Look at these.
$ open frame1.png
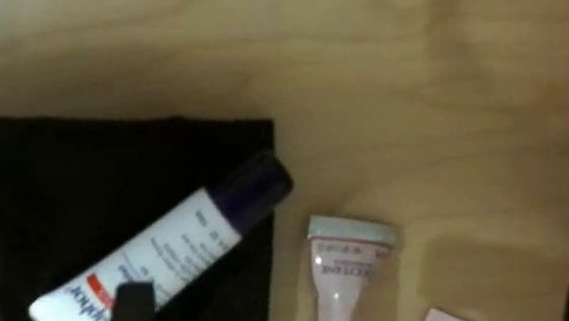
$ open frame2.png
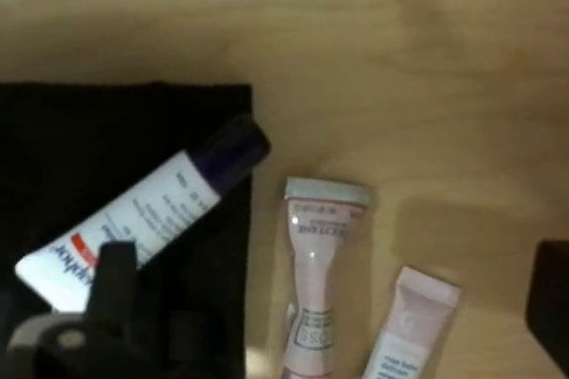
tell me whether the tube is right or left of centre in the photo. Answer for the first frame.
left
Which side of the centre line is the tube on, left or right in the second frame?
left
